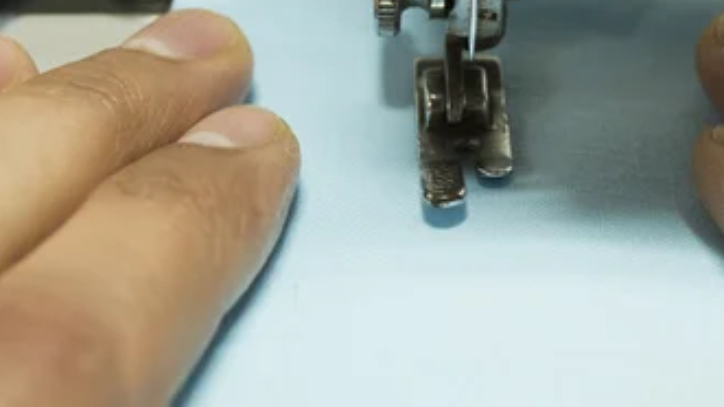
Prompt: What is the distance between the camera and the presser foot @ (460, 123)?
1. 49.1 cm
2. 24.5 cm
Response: 2

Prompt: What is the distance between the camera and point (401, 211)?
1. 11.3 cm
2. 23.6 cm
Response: 2

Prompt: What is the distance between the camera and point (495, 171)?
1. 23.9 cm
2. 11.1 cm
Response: 1

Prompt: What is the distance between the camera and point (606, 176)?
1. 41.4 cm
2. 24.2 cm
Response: 2

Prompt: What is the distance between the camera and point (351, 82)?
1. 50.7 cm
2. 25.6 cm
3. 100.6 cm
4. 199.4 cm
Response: 2

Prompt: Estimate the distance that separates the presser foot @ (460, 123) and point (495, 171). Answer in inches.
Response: 0.3 in

